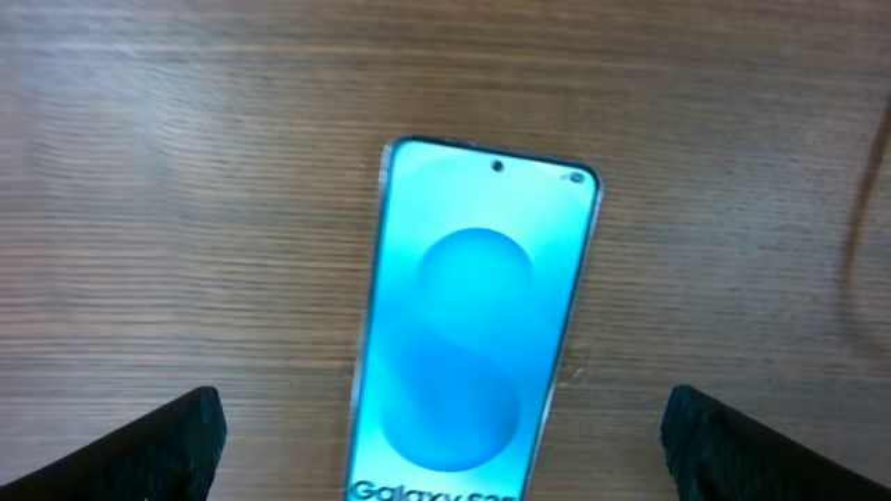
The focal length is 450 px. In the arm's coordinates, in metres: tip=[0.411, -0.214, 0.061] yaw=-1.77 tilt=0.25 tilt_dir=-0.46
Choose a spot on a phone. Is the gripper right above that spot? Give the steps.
Phone: pixel (490, 209)
Going straight down, the gripper lands at: (431, 307)
Gap right in the picture ~ 0.020 m
Gap up in the picture ~ 0.035 m
Picture right, in the arm's axes = (cos(yaw), sin(yaw)) = (cos(-1.77), sin(-1.77)) = (-0.198, -0.980)
Picture up, in the arm's axes = (-sin(yaw), cos(yaw)) = (0.980, -0.198)
Move = gap right * picture right + gap up * picture up = 0.020 * (-0.198, -0.980) + 0.035 * (0.980, -0.198) = (0.030, -0.027) m
New position = tip + move = (0.411, -0.214) + (0.030, -0.027) = (0.441, -0.241) m
Length of the move = sqrt(0.030**2 + (-0.027)**2) = 0.040 m
Lined up (within 0.02 m)? 0.040 >= 0.02, so no
